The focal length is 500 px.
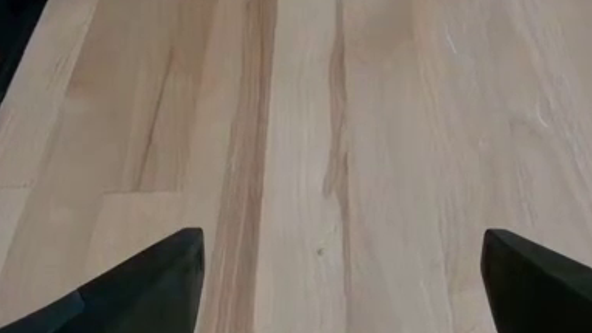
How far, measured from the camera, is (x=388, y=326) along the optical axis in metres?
0.236

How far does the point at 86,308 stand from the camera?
0.069 meters

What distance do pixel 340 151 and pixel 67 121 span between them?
0.578 feet

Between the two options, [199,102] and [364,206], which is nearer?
[364,206]

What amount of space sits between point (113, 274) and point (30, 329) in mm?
18

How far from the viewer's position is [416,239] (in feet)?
0.842

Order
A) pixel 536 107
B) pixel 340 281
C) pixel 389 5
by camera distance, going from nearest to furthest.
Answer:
1. pixel 340 281
2. pixel 536 107
3. pixel 389 5

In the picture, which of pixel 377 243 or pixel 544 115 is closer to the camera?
pixel 377 243

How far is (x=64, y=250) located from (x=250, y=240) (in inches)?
4.03

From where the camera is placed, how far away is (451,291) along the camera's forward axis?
0.791ft

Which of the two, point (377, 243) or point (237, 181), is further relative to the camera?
point (237, 181)

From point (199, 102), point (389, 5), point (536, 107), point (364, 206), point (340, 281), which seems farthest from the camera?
point (389, 5)

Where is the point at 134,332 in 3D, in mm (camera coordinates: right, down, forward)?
(-23, 23, 71)

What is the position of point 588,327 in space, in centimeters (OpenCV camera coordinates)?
(4.3, 2.3, 7.3)

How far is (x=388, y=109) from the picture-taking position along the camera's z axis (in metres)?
0.302

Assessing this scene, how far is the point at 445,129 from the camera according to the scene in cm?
29.1

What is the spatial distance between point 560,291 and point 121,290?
6.8 centimetres

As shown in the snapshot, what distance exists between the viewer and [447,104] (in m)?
0.300

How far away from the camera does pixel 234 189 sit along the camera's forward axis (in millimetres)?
283

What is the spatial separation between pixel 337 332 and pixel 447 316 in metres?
0.052

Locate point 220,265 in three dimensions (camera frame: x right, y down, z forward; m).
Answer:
(-0.039, 0.051, 0.260)

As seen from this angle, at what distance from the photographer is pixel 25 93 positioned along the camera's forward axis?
33.9cm

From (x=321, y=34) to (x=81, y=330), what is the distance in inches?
11.92
